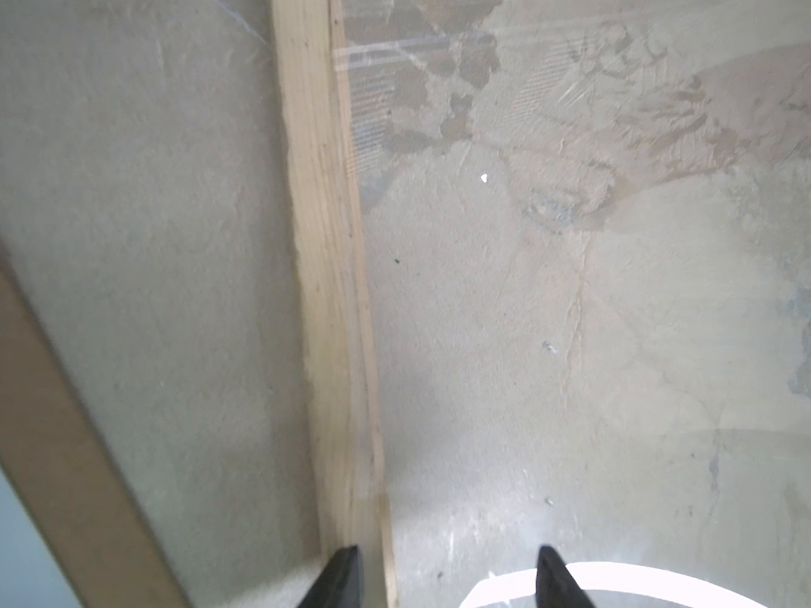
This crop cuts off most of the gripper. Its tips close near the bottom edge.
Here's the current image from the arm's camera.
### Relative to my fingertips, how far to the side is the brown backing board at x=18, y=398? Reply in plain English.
For the brown backing board at x=18, y=398: 0.097 m to the left.

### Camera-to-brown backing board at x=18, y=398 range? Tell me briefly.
Its depth is about 0.092 m.

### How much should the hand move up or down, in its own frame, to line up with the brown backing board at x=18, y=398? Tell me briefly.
Move 0.035 m up.

